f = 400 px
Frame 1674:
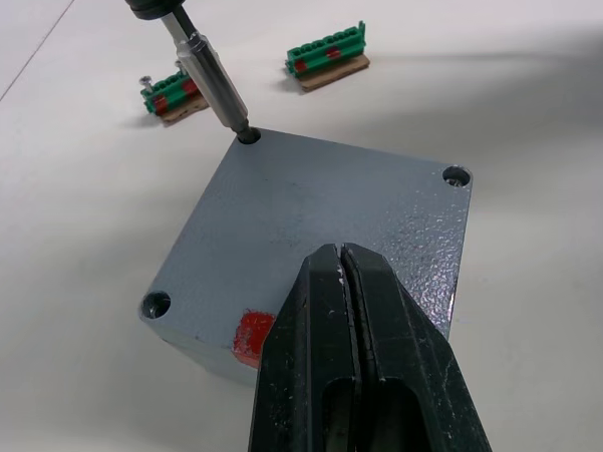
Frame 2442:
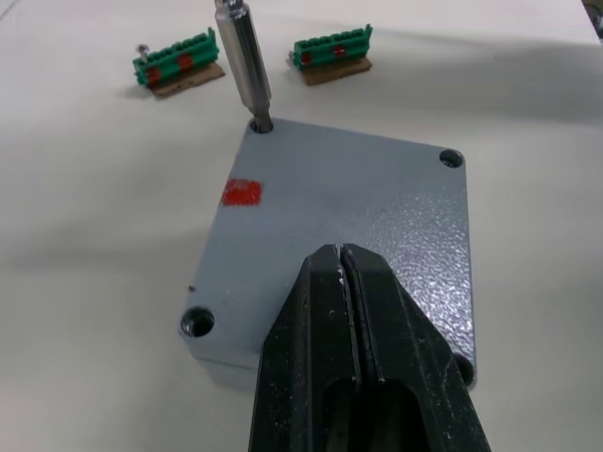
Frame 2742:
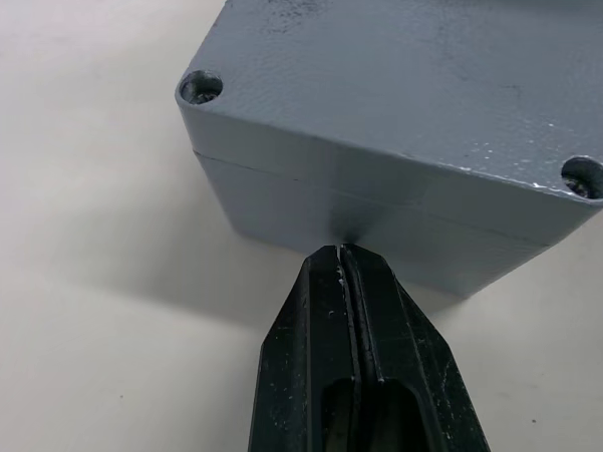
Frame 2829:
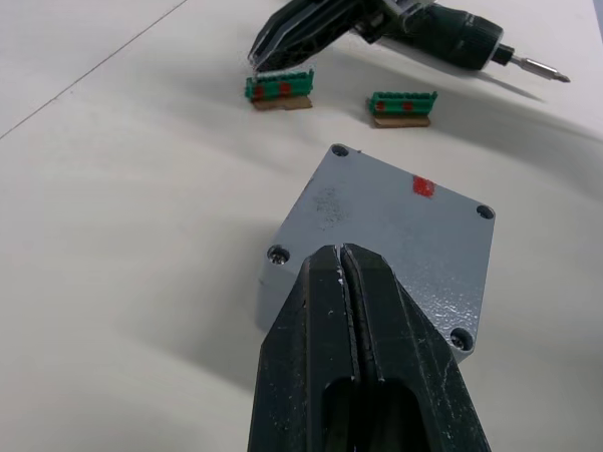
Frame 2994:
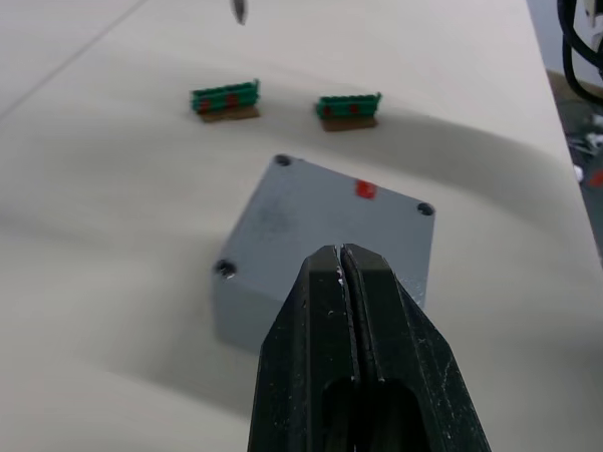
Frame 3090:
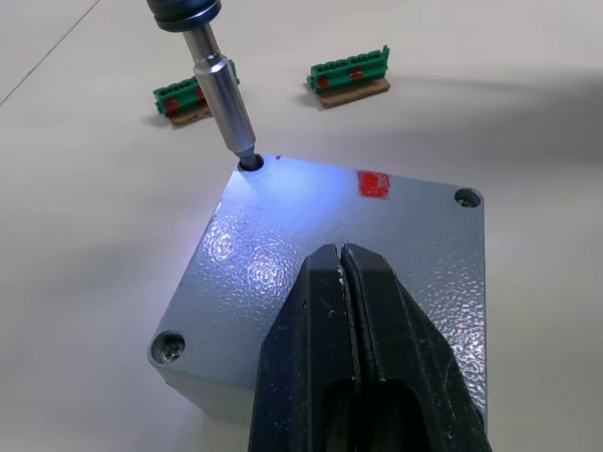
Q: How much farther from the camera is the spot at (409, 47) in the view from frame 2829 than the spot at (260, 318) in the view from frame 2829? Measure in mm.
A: 172 millimetres more distance.
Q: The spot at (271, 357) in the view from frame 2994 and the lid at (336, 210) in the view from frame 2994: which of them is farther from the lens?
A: Probably the lid at (336, 210) in the view from frame 2994.
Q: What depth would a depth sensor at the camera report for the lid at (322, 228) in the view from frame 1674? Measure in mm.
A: The lid at (322, 228) in the view from frame 1674 sits about 110 millimetres away.
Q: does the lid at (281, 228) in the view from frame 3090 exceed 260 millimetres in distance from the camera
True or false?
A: False.
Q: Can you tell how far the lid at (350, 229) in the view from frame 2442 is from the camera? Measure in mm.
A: It's 103 millimetres away.
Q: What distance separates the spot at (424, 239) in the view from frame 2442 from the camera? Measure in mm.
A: Its depth is about 104 millimetres.
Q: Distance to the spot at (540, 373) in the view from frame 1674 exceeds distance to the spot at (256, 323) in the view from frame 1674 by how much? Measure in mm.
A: My estimate is 32 millimetres.
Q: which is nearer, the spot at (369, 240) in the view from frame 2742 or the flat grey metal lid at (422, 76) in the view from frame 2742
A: The flat grey metal lid at (422, 76) in the view from frame 2742 is nearer.
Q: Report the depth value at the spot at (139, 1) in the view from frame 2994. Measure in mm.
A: It's roughly 321 millimetres from the lens.
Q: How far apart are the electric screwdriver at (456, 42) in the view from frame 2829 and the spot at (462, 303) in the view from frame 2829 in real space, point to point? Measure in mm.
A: Close to 251 millimetres.
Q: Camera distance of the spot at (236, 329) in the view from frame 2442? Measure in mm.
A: The camera is 83 millimetres from the spot at (236, 329) in the view from frame 2442.
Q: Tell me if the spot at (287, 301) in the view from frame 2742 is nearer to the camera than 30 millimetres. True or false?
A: False.
